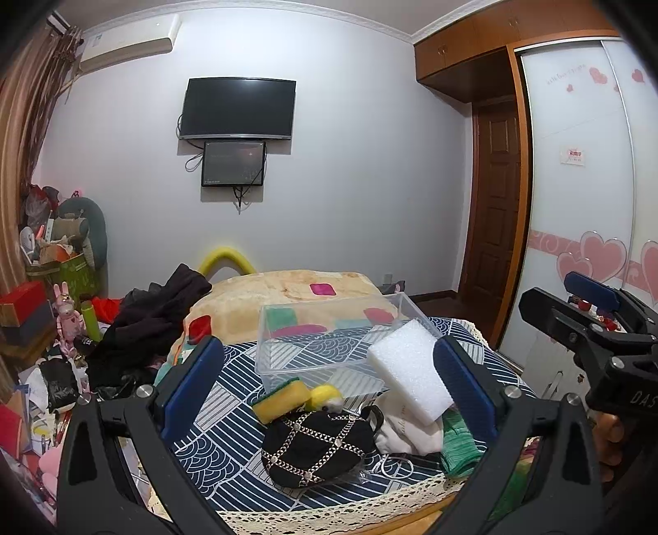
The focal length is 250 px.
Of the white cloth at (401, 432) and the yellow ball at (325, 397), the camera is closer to the white cloth.
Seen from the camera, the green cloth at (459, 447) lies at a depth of 201mm.
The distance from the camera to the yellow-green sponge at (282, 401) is 242mm.
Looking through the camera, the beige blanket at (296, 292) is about 888mm away.
